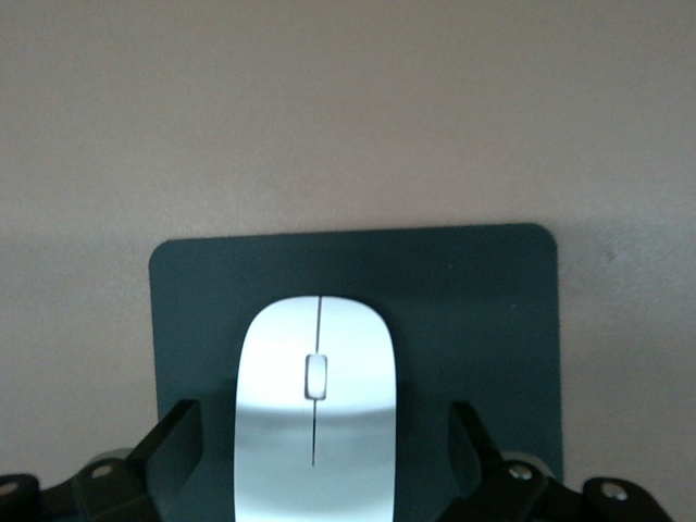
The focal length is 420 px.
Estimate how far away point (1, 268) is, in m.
0.172
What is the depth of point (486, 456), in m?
0.116
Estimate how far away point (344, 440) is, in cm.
15.1
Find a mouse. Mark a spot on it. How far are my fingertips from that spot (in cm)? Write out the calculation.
Where the fingertips would meet: at (325, 425), depth ≈ 16.4 cm
Mouse: at (315, 405), depth ≈ 15.1 cm
Forward = object depth - fingertip depth = 15.1 - 16.4 = -1.3 cm
Right of the fingertips ≈ -0.2 cm
Down from the fingertips ≈ -1.2 cm
Straight-line distance = sqrt(forward^2 + right^2 + down^2) = sqrt((-1.3)^2 + (-0.2)^2 + (-1.2)^2) = 1.8 cm
